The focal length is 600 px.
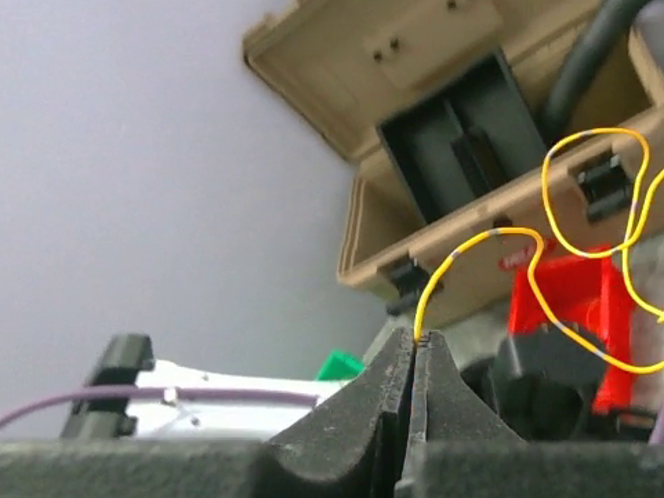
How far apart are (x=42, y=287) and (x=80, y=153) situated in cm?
16.2

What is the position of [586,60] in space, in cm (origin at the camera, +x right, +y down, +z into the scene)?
(30.3, -22.8, 68.0)

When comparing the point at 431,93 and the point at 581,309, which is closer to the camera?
the point at 581,309

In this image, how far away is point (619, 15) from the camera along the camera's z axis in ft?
2.08

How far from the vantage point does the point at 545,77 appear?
2.468 ft

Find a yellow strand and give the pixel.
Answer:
(493, 232)

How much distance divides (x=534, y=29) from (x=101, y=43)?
1.742ft

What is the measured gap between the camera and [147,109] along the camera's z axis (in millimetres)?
791

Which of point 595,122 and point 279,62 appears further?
point 279,62

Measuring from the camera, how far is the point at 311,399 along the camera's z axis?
0.42 metres

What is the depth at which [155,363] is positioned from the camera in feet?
1.43

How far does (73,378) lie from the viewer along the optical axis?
0.79 m

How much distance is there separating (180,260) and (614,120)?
0.61m

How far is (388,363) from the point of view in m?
0.11

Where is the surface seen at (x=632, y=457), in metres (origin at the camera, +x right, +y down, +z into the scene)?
(0.016, 0.011, 0.030)

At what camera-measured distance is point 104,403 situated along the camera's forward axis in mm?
418

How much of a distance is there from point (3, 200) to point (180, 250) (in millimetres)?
198

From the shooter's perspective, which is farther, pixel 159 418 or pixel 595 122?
pixel 595 122
